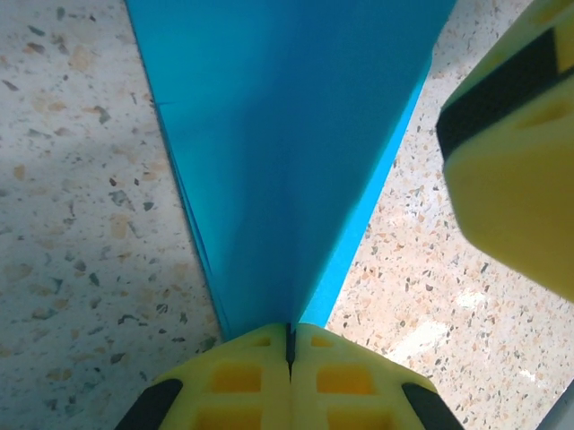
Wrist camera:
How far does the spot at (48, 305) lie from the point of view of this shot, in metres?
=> 0.07 m
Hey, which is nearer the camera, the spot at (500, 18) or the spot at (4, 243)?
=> The spot at (4, 243)
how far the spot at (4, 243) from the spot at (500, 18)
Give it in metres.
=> 0.18 m
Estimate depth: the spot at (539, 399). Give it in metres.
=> 0.17 m
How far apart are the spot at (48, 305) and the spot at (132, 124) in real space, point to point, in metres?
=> 0.04 m
